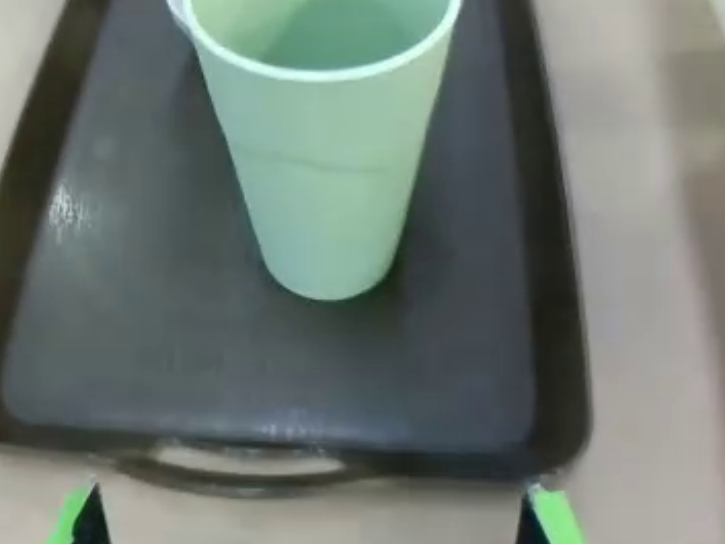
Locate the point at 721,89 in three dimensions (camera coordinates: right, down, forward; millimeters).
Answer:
(227, -115, 424)

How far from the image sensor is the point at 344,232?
0.29 m

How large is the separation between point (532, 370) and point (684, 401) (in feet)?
0.25

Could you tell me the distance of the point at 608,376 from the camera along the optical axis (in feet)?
1.08

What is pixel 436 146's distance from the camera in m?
0.39

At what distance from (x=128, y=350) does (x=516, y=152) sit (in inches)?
8.62

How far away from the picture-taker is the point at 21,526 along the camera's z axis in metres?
0.29

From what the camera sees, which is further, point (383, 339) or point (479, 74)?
point (479, 74)

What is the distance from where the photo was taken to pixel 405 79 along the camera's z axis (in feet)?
0.70

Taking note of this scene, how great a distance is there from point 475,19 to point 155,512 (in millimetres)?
331

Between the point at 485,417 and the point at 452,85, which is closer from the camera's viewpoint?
the point at 485,417

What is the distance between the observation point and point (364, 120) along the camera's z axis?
0.22m

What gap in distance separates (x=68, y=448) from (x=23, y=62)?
0.26 meters

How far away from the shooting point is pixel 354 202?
26.6cm

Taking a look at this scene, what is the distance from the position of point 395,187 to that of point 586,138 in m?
0.17

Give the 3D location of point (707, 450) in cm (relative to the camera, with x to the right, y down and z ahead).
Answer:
(16.0, 8.0, 31.1)

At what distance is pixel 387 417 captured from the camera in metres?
0.32

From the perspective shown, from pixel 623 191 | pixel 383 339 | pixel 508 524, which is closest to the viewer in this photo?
pixel 508 524

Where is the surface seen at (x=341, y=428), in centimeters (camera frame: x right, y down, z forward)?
(-0.8, 6.7, 31.4)

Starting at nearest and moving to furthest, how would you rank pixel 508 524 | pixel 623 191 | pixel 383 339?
pixel 508 524, pixel 383 339, pixel 623 191

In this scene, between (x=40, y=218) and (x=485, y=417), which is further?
(x=40, y=218)

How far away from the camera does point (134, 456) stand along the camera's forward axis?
1.007 feet

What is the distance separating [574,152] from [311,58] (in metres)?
0.17
